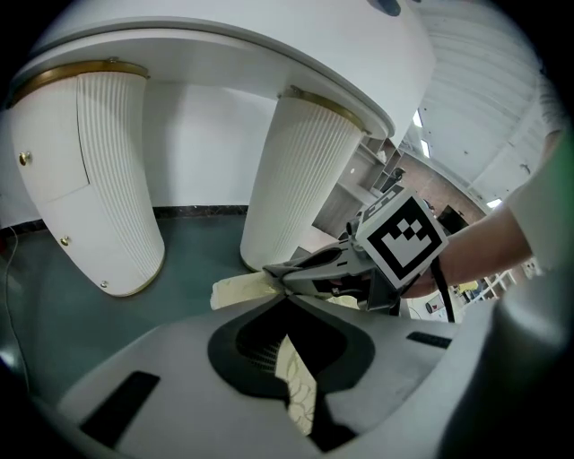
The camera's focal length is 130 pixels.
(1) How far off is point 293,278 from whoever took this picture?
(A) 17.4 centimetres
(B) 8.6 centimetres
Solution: (A) 17.4 centimetres
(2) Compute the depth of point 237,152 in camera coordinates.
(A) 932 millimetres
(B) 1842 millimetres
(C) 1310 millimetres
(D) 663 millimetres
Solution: (D) 663 millimetres
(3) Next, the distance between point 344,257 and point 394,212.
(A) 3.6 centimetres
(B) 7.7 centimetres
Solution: (B) 7.7 centimetres
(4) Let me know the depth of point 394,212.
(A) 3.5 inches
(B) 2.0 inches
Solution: (A) 3.5 inches
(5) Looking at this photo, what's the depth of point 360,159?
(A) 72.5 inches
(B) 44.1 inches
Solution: (B) 44.1 inches
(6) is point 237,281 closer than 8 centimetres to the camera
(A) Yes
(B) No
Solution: (B) No
